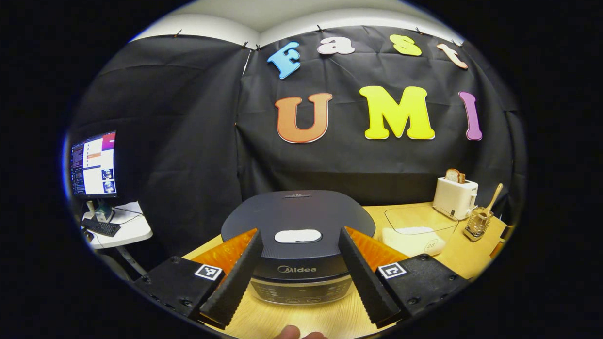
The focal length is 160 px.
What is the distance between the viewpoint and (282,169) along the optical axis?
0.773 meters

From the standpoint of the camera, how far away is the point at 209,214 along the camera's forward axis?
776 millimetres

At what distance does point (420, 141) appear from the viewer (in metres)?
0.511

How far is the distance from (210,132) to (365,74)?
0.909 meters

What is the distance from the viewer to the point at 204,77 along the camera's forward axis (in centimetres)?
64.5

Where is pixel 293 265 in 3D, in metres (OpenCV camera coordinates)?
(-0.008, 0.104, 0.120)

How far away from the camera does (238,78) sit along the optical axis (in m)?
0.827

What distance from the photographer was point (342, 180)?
679 mm

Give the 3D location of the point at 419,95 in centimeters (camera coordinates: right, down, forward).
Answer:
(53.1, -38.3, 46.1)

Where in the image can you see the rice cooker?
(298, 226)

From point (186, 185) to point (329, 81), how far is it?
1.004 metres

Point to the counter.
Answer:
[296,320]

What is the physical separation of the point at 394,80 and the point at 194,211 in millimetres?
1315

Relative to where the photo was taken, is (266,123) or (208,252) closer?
(208,252)

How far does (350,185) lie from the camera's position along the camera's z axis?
2.214 feet

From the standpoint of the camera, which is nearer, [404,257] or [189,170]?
[404,257]

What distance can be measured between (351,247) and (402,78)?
806 millimetres

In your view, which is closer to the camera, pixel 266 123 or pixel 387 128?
pixel 387 128

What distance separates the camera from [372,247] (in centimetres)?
9.9
